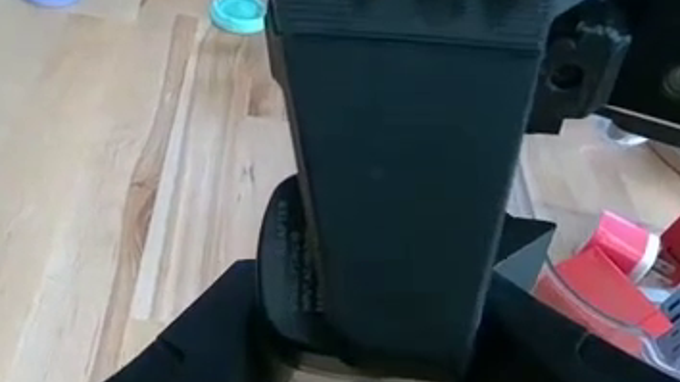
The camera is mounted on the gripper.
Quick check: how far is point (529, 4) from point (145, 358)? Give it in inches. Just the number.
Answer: 2
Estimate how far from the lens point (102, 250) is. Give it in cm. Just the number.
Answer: 31
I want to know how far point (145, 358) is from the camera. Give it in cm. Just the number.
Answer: 7
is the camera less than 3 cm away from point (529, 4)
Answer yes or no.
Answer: No
